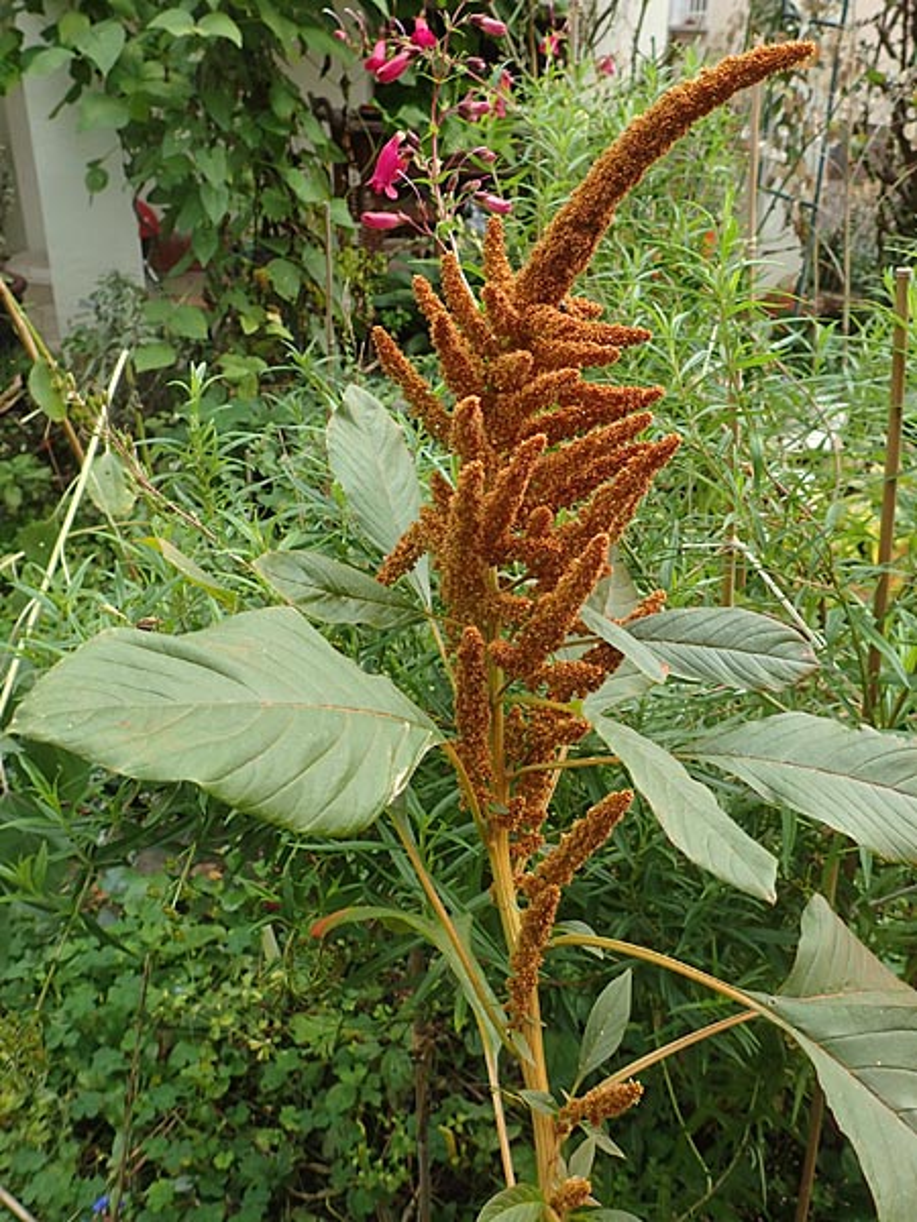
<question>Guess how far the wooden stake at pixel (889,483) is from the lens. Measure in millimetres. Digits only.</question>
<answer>1057</answer>
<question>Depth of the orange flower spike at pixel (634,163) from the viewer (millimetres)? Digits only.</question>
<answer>780</answer>
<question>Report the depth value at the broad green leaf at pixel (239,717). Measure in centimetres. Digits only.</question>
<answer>73</answer>
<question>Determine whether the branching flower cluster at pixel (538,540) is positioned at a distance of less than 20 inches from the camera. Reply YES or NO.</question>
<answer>NO</answer>
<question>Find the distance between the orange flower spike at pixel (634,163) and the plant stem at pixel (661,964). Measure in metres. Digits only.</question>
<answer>0.35</answer>
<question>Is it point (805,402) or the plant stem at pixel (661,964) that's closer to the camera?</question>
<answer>plant stem at pixel (661,964)</answer>
